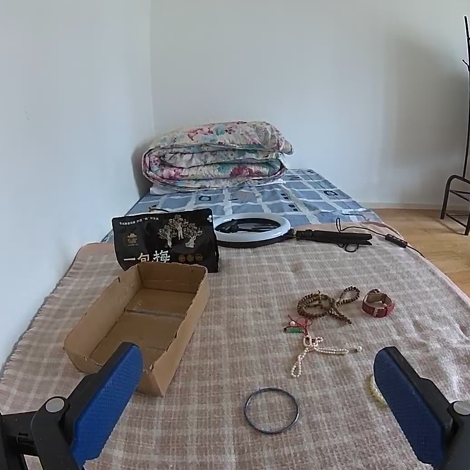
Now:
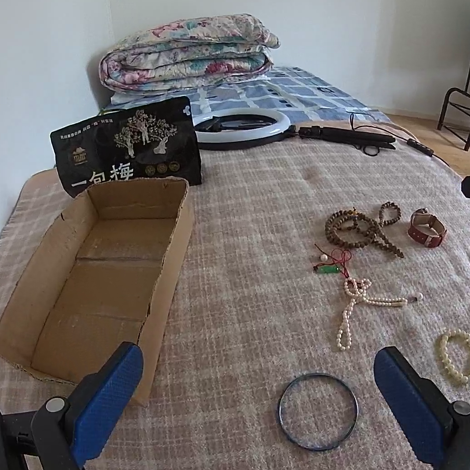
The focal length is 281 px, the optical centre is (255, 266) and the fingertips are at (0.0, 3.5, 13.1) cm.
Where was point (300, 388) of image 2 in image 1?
[261, 395]
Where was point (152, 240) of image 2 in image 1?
[179, 305]
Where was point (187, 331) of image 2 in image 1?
[196, 359]
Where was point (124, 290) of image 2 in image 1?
[157, 333]
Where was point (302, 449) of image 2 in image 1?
[257, 431]
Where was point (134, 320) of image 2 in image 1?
[162, 349]
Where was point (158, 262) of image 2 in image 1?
[182, 317]
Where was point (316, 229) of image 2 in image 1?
[291, 305]
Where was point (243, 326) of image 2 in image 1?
[231, 359]
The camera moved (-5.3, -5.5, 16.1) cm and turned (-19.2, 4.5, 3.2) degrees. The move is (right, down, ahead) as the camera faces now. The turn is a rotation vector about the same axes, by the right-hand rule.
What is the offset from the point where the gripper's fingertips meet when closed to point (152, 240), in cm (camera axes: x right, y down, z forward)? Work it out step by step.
Same point in image 1: (179, 305)
Lens distortion: too large to triangulate
Estimated depth: about 33.7 cm
Right of the camera: about -13.0 cm
Down from the camera: about -3.3 cm
From the fingertips = (right, down, depth) - fingertips = (-13.0, -3.3, 33.7) - (0.0, 3.5, 13.1) = (-13.0, -6.8, 20.6) cm
Is that point where the fingertips would close? no
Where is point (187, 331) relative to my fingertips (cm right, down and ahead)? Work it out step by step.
Same point in image 1: (196, 359)
Lens distortion: too large to triangulate
Estimated depth: about 26.3 cm
Right of the camera: about -6.7 cm
Down from the camera: about 6.3 cm
From the fingertips = (right, down, depth) - fingertips = (-6.7, 6.3, 26.3) - (0.0, 3.5, 13.1) = (-6.7, 2.8, 13.2) cm
Is that point where the fingertips would close? no
